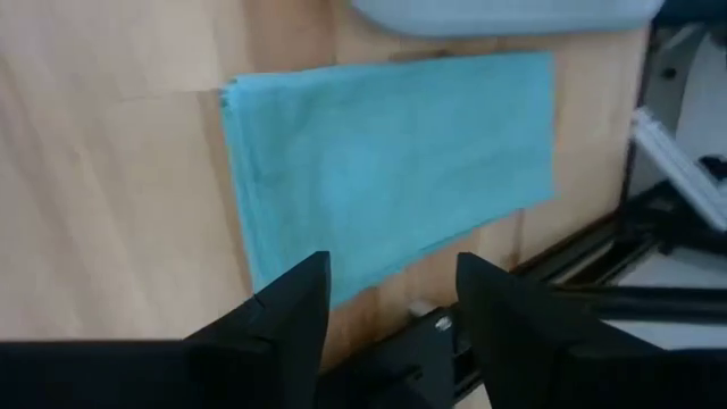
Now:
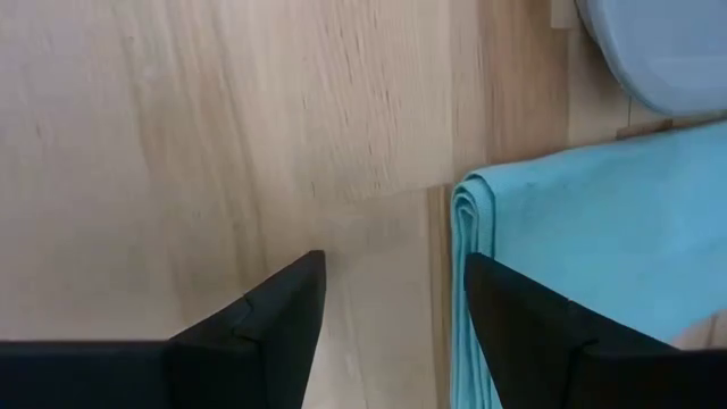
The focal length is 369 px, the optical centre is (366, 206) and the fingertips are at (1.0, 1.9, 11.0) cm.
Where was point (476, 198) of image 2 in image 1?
[233, 99]
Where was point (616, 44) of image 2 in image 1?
out of view
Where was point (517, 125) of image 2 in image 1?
[285, 42]
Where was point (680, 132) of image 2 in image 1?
[448, 58]
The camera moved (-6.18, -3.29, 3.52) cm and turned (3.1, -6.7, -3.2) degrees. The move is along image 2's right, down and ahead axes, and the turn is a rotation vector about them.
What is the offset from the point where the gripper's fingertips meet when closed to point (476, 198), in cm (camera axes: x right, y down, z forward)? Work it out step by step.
Same point in image 1: (233, 99)
Lens distortion: small
With the camera's turn undone = (233, 99) rotated by (-3.1, 6.7, 3.2) degrees = (287, 118)
Parallax in x = 287 − 476 = -189 px
Pixels from centre = 287 − 366 = -79 px
Depth = (focal length × move right − pixels from centre × move ahead) / parallax = (369 × (-6.18) − (-79) × 3.52) / (-189) = (-2280.42 − (-278.08)) / (-189) = -2002.34 / (-189) = 10.6 cm
Right of the camera = (x − centre x) × depth / focal length = (476 − 366) × 10.6 / 369 = 3.2 cm
Down from the camera = (y − centre y) × depth / focal length = (198 − 206) × 10.6 / 369 = -0.2 cm
From the fingertips = (right, down, depth) − fingertips = (3.2, -0.2, 10.6) − (1.0, 1.9, 11.0) = (2.2, -2.1, -0.4) cm
Is that point where the fingertips would close? no
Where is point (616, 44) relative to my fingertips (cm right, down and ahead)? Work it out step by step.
Same point in image 1: out of view, so can't triangulate
Depth ≈ 10.4 cm
Right of the camera ≈ 7.2 cm
Down from the camera ≈ -4.6 cm
From the fingertips = (right, down, depth) − fingertips = (7.2, -4.6, 10.4) − (1.0, 1.9, 11.0) = (6.2, -6.5, -0.6) cm
Is that point where the fingertips would close? no
